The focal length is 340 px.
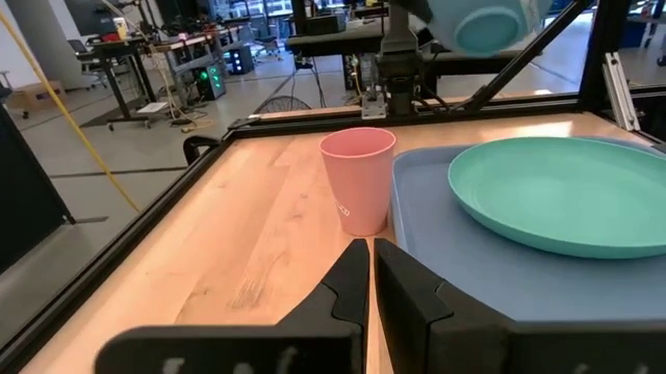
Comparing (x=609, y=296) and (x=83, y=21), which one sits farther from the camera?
(x=83, y=21)

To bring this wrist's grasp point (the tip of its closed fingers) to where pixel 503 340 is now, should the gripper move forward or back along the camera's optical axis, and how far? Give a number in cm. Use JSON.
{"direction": "back", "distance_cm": 7.2}

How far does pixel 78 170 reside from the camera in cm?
291.2

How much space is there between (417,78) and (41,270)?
7.036 ft

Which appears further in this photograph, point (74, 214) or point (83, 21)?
point (83, 21)

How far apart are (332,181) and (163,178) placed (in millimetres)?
2575

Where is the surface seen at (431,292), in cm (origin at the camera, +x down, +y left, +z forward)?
(2.1, -2.0, 6.9)

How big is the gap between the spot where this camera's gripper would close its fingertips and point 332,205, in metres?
0.36

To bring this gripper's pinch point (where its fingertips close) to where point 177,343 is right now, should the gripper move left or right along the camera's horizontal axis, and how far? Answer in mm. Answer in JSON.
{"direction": "left", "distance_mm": 27}

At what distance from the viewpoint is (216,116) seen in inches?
136.66

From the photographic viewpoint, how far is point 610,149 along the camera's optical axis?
429 millimetres

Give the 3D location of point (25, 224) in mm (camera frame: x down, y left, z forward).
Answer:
(194, 1775, 1907)

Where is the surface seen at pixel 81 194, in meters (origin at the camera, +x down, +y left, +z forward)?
(0.028, 1.905, 2.500)

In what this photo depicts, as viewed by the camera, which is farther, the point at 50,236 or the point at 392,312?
the point at 50,236

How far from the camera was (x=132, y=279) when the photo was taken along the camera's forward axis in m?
0.37

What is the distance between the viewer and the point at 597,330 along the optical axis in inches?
1.38

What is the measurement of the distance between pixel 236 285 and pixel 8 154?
229.8 cm

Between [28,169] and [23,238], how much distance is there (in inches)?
15.81

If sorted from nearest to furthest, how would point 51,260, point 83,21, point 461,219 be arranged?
1. point 461,219
2. point 51,260
3. point 83,21

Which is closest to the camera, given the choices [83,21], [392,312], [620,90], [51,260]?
[392,312]

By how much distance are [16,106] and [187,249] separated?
5.67 meters

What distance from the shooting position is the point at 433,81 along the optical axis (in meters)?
1.02

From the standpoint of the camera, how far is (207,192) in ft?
1.77

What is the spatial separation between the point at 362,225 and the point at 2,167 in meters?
2.34

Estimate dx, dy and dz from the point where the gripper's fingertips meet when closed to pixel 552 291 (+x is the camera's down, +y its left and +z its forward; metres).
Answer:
(0.070, -0.182, 0.186)

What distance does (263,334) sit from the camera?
0.116ft

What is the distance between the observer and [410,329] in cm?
7.0
